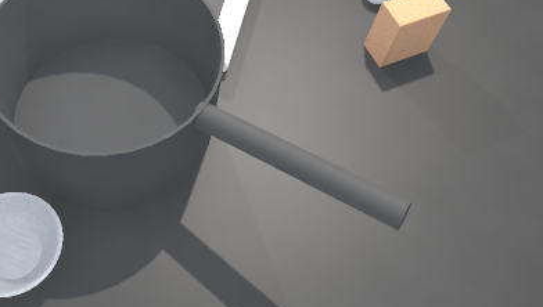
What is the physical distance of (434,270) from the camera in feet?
1.876

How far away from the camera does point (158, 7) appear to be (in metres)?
0.581

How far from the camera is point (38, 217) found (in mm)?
523

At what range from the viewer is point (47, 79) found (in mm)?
596

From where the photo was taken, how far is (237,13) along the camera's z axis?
0.643 metres

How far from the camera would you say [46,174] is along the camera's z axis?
500mm

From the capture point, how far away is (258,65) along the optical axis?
645 mm

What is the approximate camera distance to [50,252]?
51.4cm

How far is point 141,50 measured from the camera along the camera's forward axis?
0.628 metres
